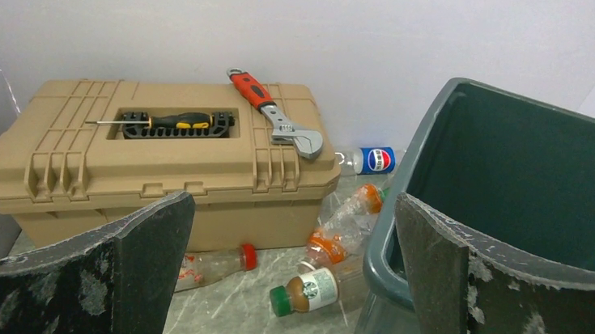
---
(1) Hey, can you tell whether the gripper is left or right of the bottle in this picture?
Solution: right
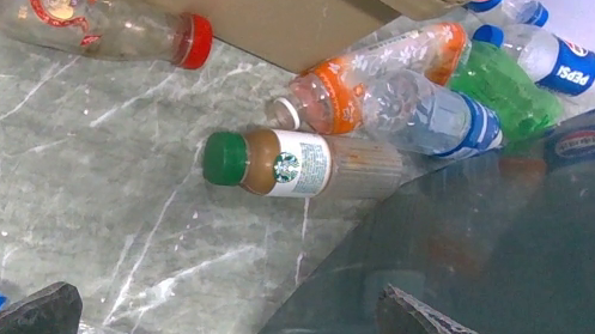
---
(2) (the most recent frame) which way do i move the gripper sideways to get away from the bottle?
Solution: right
